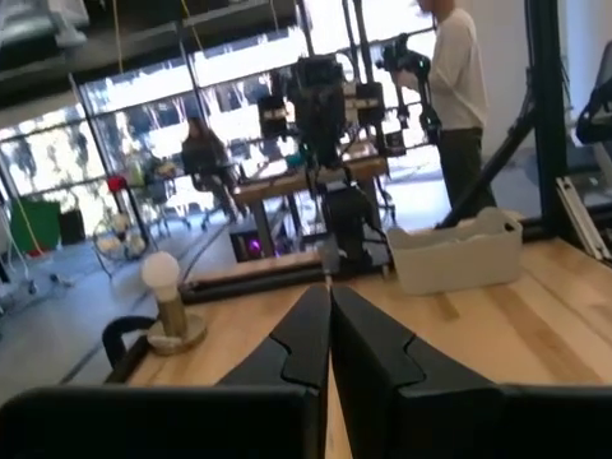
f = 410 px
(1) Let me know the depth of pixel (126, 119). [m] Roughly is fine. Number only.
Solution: 4.4
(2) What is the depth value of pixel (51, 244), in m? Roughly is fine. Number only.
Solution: 4.6
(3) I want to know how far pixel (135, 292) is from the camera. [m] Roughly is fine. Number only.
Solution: 3.6
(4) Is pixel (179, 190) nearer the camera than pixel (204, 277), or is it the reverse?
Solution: pixel (204, 277)
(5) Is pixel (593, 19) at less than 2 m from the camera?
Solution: No
